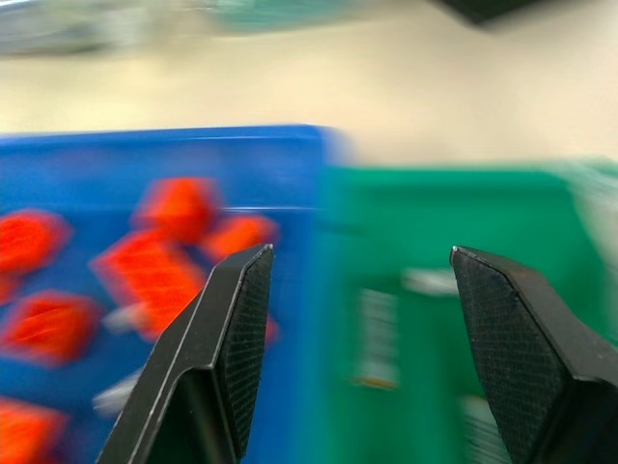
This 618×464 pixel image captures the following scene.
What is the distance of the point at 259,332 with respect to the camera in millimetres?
81

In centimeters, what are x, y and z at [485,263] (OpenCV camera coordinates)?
(4.0, 0.7, 8.3)

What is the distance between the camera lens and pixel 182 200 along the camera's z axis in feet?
0.70

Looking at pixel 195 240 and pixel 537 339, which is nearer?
pixel 537 339

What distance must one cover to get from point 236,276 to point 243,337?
0.038 ft

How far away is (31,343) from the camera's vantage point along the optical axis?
0.19 metres

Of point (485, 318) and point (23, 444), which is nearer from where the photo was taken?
point (485, 318)

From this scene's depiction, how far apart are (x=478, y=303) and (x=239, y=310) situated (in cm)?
5.3

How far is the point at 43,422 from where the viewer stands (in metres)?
0.17

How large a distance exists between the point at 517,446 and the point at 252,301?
2.18 inches

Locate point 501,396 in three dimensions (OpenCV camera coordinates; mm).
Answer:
(39, 32, 74)

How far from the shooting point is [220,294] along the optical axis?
7.0 centimetres

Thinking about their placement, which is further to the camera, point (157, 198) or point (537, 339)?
point (157, 198)

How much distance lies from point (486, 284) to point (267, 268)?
0.05 m

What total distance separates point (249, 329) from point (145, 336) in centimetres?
14.7

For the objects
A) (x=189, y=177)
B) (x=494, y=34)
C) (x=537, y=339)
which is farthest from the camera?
(x=494, y=34)

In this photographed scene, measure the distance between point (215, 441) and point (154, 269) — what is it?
155mm

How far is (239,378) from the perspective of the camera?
6.7 centimetres

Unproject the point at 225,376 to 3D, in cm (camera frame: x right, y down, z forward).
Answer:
(-1.3, 2.3, 6.1)

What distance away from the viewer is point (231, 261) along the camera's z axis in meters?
0.08

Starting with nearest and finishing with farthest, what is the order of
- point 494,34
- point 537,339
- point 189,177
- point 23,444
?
point 537,339 → point 23,444 → point 189,177 → point 494,34

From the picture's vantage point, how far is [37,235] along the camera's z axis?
23.8 cm

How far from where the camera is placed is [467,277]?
0.09m
